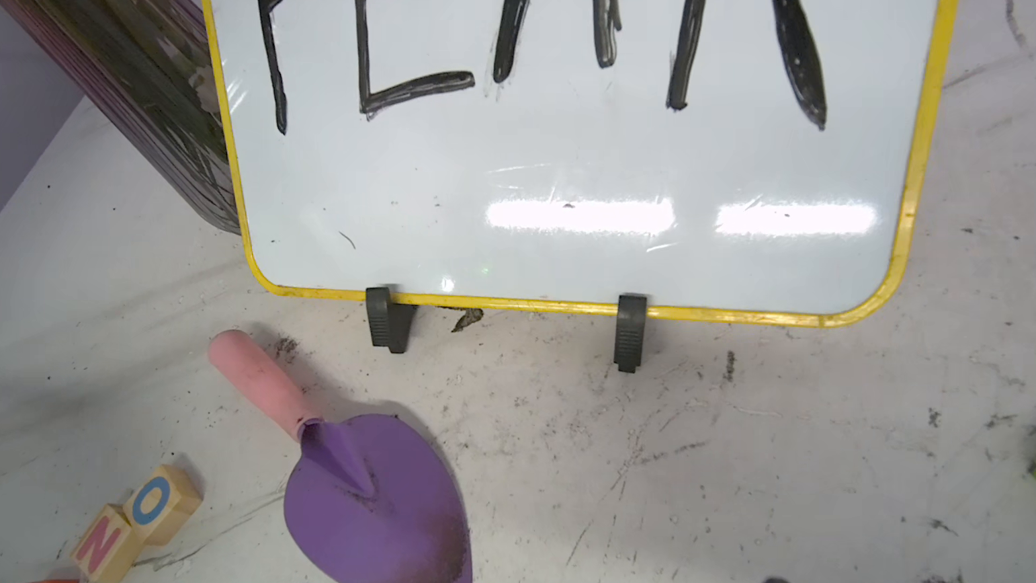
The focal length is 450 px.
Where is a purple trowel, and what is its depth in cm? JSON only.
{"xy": [375, 520], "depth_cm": 21.5}
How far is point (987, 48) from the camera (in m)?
0.270
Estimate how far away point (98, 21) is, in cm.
23.9
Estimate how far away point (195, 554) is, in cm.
25.5
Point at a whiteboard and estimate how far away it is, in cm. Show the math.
Pixel: (537, 186)
Opposite edges: (228, 139), (928, 139)
Apparent span = 928 - 228 = 700 px
Real span ≈ 36.3 cm
Distance from the camera = focal length × real span / apparent span = 450 × 36.3 / 700 = 23.3 cm
